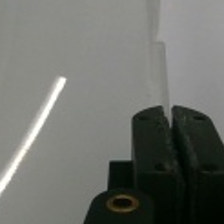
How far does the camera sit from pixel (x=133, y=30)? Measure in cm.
Approx. 20.4 cm

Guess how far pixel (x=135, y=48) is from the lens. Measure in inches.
Approx. 7.8 in

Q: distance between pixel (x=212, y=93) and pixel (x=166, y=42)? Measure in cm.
Approx. 3.7 cm

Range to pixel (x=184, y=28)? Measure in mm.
Approx. 192 mm

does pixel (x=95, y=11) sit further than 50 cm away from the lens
No

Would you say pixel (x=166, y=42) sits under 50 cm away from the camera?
Yes

